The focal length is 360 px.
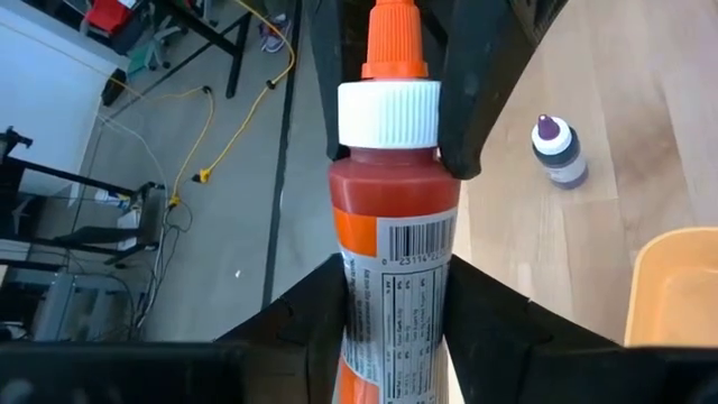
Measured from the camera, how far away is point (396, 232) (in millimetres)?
87

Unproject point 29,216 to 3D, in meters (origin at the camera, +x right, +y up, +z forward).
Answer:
(-3.799, -0.113, 4.106)

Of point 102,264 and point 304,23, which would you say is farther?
point 102,264

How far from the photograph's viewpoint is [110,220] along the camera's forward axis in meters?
3.025

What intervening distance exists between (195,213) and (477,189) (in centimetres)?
247.7

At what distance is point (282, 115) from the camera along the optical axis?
223.2 centimetres

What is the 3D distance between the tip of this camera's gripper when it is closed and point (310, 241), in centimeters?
169.1

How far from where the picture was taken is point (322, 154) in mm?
1904

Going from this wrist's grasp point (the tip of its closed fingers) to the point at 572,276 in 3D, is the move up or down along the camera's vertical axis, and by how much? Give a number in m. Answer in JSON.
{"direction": "down", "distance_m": 0.046}

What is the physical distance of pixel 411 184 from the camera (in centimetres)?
8.3

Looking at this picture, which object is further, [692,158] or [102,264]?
[102,264]

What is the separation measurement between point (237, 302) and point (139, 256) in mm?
1378

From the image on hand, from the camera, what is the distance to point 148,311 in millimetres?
2530

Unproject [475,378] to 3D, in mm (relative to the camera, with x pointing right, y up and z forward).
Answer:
(24, -38, 79)

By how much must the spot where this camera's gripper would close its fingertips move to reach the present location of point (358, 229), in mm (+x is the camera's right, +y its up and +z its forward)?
(-11, 13, -20)

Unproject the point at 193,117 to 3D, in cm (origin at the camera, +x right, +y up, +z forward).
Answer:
(-140.7, 74.0, 301.2)

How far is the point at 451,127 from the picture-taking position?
83 mm

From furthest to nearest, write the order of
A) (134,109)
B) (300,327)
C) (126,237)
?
(134,109)
(126,237)
(300,327)

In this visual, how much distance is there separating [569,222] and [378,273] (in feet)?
1.060

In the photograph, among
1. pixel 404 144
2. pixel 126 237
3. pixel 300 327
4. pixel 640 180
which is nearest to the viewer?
pixel 300 327

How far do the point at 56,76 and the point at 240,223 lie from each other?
3573mm

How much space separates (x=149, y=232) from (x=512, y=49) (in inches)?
122.40

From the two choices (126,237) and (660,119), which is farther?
(126,237)

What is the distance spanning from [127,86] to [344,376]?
535.8 cm

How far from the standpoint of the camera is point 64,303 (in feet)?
7.031

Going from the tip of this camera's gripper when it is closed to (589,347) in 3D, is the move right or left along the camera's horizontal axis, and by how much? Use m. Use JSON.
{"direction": "right", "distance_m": 0.025}

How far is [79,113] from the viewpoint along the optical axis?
4.161m
